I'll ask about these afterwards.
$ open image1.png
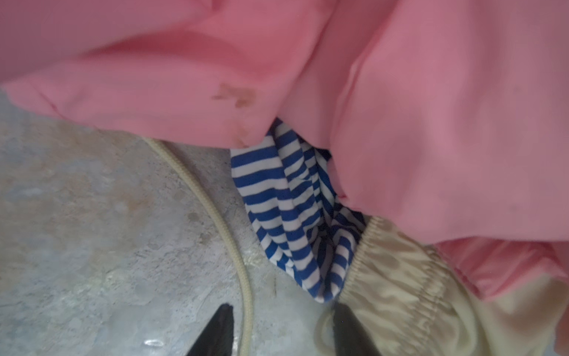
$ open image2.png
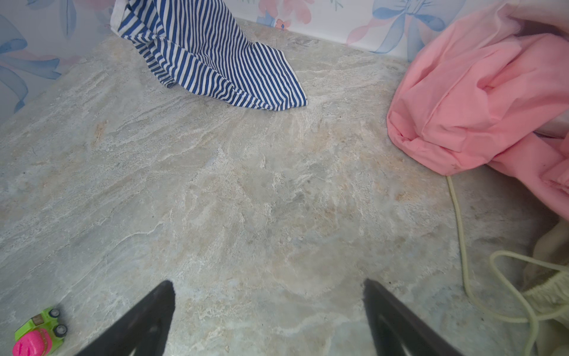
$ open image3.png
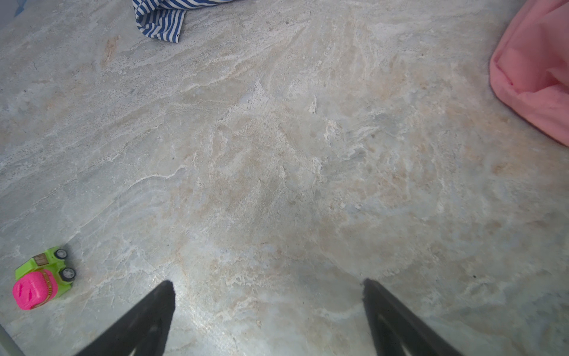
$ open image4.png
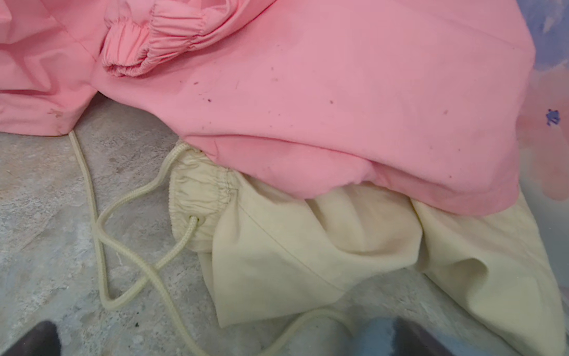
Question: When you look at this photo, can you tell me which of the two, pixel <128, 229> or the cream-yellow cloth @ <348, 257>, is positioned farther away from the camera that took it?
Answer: Pixel <128, 229>

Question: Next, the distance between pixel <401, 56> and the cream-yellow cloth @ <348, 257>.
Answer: 11 cm

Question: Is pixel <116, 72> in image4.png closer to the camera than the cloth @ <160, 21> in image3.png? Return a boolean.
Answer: True

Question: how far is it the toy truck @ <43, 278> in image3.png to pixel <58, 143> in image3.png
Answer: 16 cm

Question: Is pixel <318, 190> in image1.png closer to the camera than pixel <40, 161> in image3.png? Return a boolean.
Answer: True

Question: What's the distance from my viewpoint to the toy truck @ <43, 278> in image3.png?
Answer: 19 cm

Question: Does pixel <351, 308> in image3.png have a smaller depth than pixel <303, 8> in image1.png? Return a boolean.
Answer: False

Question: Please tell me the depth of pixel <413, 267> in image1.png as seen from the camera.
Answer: 12 cm

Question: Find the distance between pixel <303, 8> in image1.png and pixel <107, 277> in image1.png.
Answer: 14 cm

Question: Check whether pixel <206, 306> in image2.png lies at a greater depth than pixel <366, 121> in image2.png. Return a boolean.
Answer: False

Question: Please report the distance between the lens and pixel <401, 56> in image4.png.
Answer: 21 cm

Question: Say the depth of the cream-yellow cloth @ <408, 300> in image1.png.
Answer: 12 cm

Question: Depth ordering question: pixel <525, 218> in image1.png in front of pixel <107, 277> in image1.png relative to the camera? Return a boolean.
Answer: True

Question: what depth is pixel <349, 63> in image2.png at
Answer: 42 cm

